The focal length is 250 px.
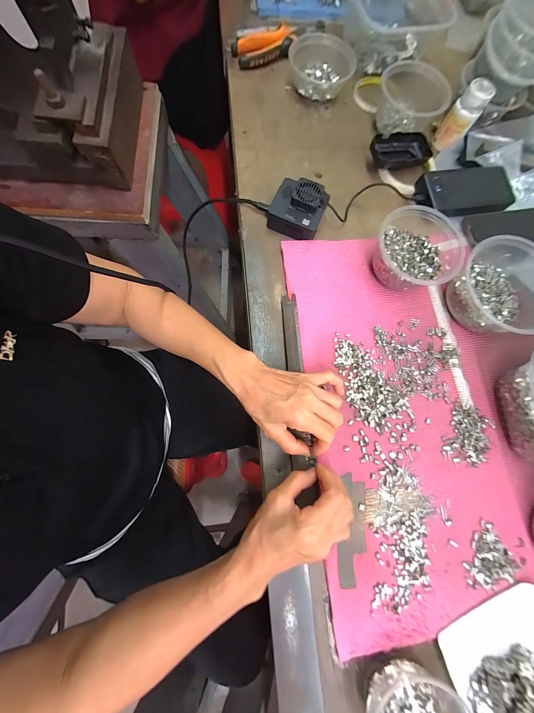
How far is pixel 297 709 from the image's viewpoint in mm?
270

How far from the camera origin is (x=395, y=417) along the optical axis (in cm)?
33.5

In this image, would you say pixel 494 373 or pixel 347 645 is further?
pixel 494 373

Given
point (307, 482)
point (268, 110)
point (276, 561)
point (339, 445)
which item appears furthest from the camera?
point (268, 110)

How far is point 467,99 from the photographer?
38.7 cm

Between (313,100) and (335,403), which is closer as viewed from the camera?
(335,403)

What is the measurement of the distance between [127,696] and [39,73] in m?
0.67

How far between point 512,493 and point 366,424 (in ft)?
0.70

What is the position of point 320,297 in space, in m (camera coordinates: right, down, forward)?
(0.078, -0.087, 0.366)

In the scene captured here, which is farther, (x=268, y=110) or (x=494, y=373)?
(x=268, y=110)

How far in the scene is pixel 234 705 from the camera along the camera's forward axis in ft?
1.98

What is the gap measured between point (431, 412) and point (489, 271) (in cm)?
22.8

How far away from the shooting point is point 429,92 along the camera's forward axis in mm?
418

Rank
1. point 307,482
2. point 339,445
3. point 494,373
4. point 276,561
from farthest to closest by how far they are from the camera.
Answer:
point 494,373 → point 339,445 → point 307,482 → point 276,561

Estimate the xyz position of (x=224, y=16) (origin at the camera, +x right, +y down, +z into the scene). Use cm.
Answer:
(-8.8, -70.6, 51.7)

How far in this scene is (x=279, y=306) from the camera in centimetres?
37.2

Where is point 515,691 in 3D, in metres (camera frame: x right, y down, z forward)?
(0.267, 0.360, 0.268)

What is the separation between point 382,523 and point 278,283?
0.35 metres

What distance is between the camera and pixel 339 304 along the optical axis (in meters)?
0.37

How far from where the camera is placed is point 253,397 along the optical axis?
0.28 meters

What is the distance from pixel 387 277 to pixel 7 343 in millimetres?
412

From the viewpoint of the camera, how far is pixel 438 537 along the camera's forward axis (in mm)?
308

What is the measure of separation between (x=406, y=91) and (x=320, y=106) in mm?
146
